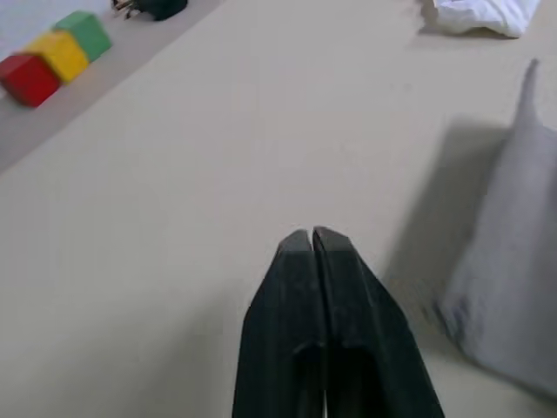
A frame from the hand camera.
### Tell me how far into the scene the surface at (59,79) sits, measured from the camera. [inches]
15.7 inches.

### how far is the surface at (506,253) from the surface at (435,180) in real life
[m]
0.055 meters.

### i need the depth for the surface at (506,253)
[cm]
15.9 centimeters.

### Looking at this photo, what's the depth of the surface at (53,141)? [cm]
33.1 centimeters.

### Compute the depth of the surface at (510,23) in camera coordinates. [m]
0.252 meters.

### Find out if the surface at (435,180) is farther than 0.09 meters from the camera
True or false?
True.

